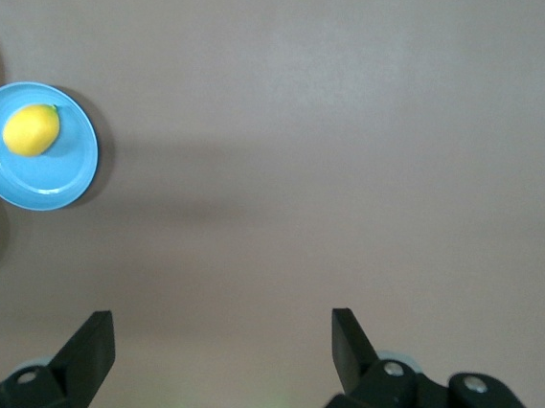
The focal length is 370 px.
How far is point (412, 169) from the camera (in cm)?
58.7
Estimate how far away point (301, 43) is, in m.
0.556
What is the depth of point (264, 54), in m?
0.560
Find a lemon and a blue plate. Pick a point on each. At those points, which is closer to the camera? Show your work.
Lemon: at (31, 129), depth ≈ 51.3 cm
Blue plate: at (46, 179), depth ≈ 59.2 cm
Depths: 51.3 < 59.2
Answer: lemon
